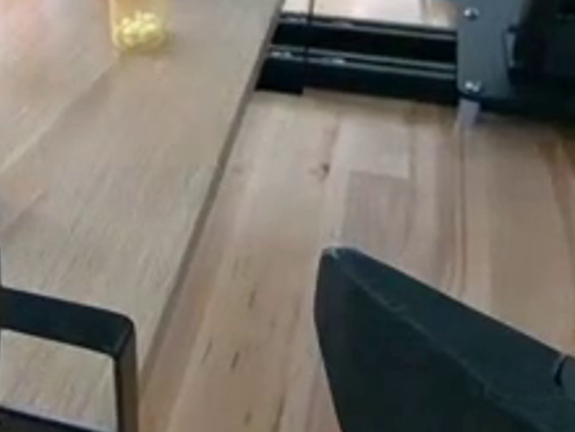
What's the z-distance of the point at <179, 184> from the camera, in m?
0.266 metres.
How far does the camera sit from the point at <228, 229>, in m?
0.467 metres.
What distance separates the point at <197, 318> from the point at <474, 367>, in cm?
34.3 centimetres.
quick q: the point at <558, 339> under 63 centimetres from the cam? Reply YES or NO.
YES.
